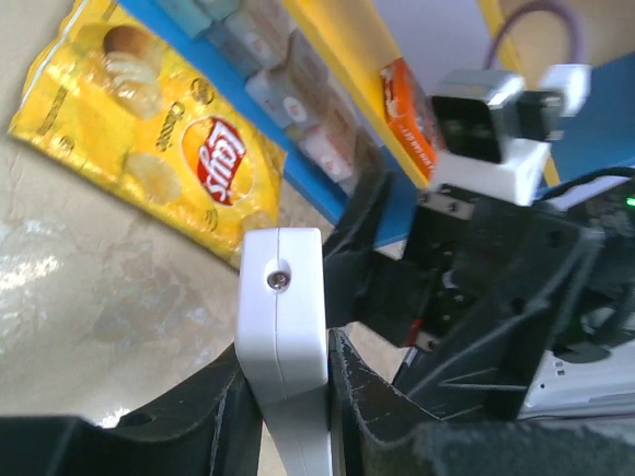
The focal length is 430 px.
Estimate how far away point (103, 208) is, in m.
0.313
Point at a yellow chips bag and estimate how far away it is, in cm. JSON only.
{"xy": [115, 106], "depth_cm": 33.3}
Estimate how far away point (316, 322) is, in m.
0.095
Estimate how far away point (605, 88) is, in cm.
51.7
